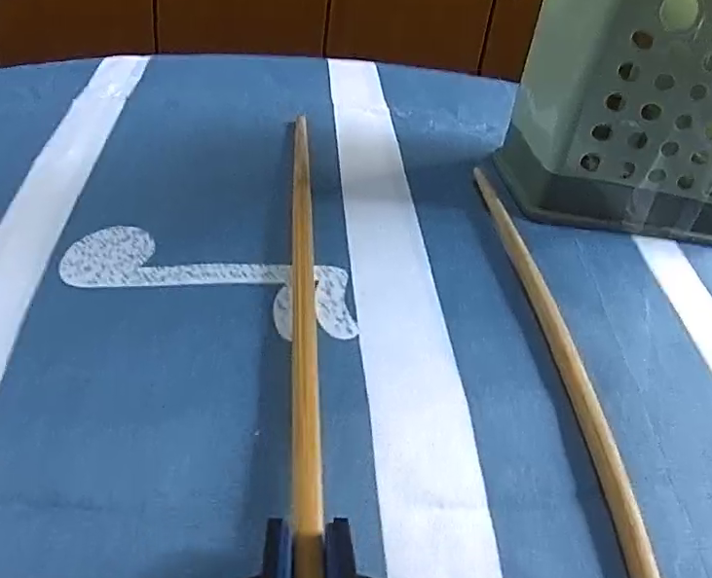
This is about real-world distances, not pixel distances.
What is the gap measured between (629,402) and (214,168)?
0.588 feet

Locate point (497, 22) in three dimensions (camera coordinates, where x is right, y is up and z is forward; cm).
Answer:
(34.1, 64.8, 131.3)

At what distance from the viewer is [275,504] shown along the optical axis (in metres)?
0.13

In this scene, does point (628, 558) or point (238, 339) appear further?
point (238, 339)

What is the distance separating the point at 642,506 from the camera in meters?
0.15

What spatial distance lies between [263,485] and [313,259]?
85mm

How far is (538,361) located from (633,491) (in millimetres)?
51

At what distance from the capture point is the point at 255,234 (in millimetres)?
209

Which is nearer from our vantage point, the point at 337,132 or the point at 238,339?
the point at 238,339

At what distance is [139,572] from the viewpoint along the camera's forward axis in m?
0.12

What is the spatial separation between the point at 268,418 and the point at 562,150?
15.7 centimetres

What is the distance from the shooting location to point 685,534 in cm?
14.1

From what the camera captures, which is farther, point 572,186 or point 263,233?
point 572,186

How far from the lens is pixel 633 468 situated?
15.6cm

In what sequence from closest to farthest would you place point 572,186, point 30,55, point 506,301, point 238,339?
point 238,339, point 506,301, point 572,186, point 30,55

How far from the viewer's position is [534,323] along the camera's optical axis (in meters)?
0.20

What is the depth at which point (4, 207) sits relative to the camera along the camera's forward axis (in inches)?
8.14

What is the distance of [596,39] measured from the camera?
0.19 metres

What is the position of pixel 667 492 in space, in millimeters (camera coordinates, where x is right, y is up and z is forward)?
(93, -55, 151)

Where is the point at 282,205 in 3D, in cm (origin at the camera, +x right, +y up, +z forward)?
(-2.7, 3.2, 22.4)

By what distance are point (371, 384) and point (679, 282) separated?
6.12 inches

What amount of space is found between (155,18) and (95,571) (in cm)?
131.3

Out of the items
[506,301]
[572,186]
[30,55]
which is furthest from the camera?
[30,55]
